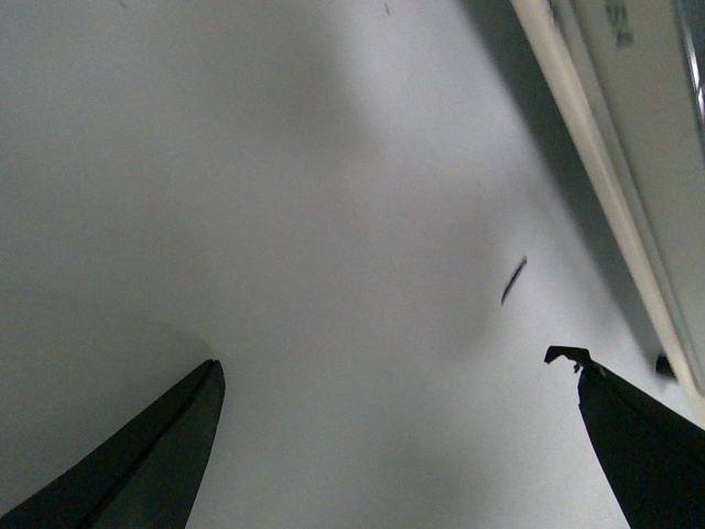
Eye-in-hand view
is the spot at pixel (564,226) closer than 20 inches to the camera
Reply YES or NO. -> YES.
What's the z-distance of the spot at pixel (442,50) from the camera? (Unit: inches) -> 5.5 inches.
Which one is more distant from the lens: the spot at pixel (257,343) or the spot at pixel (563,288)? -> The spot at pixel (563,288).
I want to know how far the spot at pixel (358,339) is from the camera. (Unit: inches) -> 5.2 inches.
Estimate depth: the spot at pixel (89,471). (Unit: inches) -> 2.6 inches.
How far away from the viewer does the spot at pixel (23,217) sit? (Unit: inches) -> 3.1 inches.
